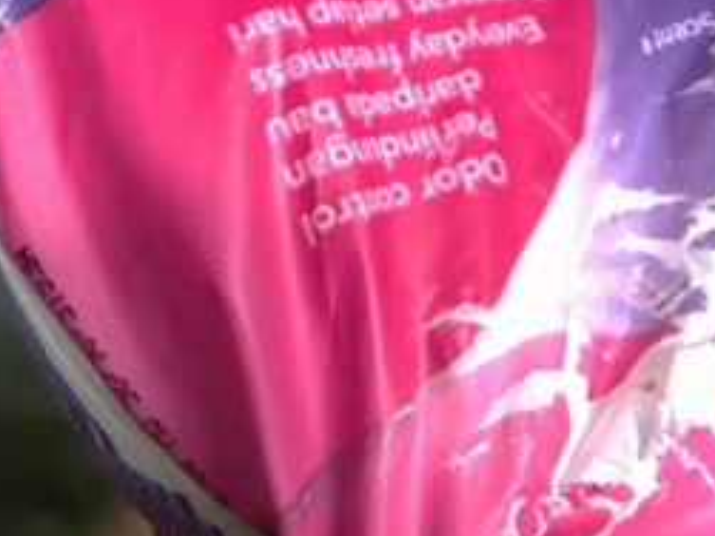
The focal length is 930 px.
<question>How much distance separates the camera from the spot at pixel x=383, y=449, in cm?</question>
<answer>7.8</answer>
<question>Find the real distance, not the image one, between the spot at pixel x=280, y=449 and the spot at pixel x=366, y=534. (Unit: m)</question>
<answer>0.010</answer>
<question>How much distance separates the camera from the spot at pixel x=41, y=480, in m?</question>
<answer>0.443</answer>
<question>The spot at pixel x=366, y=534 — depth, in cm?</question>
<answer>7.5</answer>
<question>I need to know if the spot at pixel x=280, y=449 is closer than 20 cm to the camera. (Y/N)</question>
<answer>Y.</answer>
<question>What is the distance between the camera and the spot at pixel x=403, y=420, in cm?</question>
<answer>7.9</answer>
